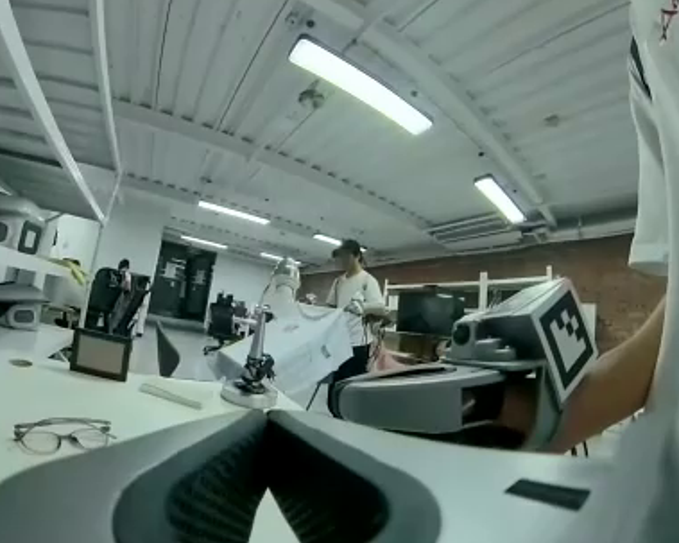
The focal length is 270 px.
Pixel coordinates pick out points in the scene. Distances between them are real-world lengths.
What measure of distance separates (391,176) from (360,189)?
1.727 ft

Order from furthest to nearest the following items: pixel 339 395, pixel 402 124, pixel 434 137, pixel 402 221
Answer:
pixel 402 221 > pixel 434 137 > pixel 402 124 > pixel 339 395

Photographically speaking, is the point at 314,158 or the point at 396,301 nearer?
the point at 314,158

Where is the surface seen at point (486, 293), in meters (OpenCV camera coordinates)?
(2.295, 0.324, 4.204)

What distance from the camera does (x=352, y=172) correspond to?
3.481 metres

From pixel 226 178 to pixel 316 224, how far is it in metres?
1.931

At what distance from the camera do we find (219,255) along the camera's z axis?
14.658 feet

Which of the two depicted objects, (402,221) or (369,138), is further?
(402,221)

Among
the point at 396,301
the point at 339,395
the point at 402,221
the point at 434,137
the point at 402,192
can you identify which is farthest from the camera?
the point at 396,301

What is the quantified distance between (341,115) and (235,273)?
321.6cm

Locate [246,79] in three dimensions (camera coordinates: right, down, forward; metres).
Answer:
(-0.711, -1.679, 1.956)

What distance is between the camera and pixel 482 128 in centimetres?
216.4

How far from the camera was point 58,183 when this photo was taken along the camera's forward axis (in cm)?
78.3

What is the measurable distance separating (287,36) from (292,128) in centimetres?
106.7

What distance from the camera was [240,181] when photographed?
3.747 m

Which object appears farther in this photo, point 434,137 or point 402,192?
point 402,192

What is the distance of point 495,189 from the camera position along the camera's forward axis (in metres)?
2.833

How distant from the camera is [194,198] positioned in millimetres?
4017

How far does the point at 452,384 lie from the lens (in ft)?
0.493

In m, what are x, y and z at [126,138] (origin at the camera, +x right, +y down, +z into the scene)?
(-2.591, -1.752, 2.516)

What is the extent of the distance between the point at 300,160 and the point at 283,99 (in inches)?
40.42

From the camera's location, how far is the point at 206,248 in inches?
167.73

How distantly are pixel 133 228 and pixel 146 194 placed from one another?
0.659 m
